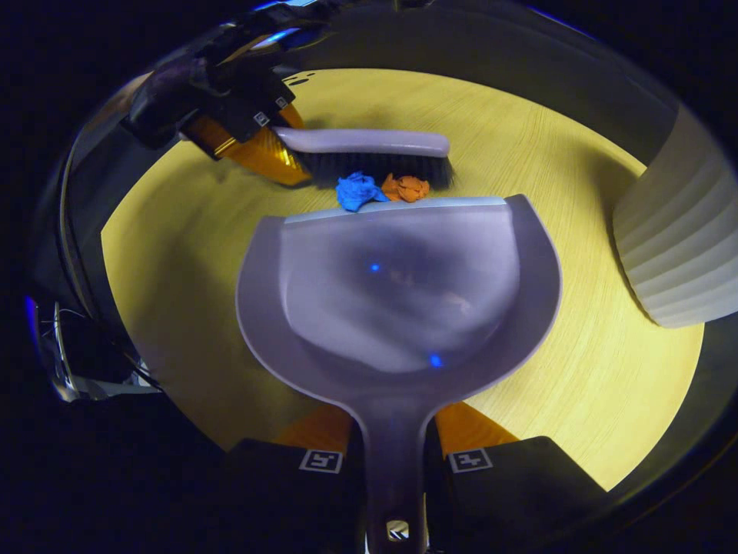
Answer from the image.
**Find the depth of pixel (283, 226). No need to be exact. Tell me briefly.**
Looking through the camera, pixel (283, 226) is about 19 centimetres away.

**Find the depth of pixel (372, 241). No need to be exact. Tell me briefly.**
Looking through the camera, pixel (372, 241) is about 18 centimetres away.

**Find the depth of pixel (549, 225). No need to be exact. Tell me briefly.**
Looking through the camera, pixel (549, 225) is about 17 centimetres away.

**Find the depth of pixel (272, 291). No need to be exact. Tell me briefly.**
Looking through the camera, pixel (272, 291) is about 17 centimetres away.

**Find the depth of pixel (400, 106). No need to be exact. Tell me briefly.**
Looking through the camera, pixel (400, 106) is about 27 centimetres away.

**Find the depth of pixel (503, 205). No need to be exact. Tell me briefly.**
Looking through the camera, pixel (503, 205) is about 16 centimetres away.

